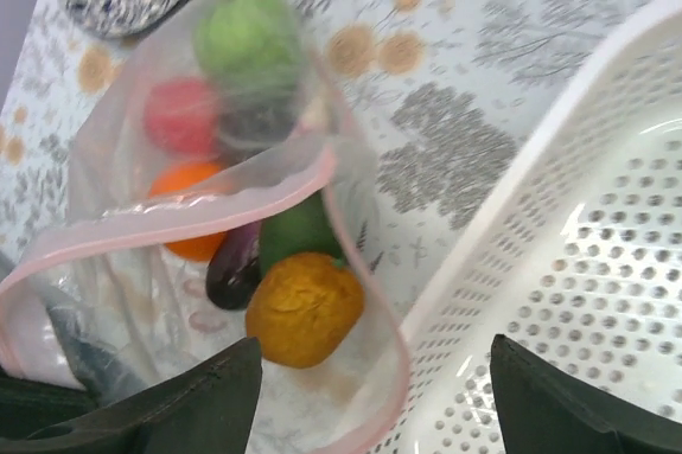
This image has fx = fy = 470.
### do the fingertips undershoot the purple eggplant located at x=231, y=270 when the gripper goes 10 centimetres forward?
Yes

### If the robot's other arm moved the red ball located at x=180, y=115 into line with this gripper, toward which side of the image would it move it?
Right

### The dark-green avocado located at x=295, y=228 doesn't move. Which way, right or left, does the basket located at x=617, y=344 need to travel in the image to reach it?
Left

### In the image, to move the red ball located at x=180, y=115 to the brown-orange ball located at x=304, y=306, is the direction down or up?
Down

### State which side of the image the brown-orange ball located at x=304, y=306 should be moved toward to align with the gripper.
Right

